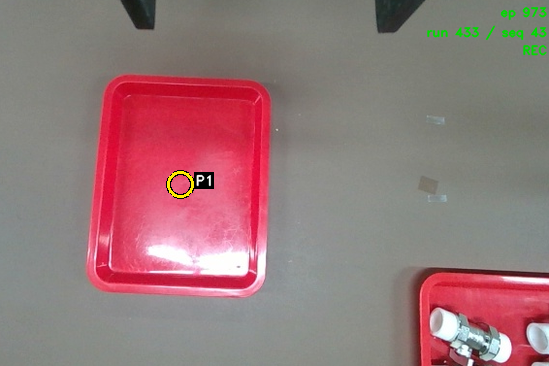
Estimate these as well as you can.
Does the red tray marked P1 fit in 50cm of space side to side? yes
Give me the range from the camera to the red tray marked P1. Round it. 60cm
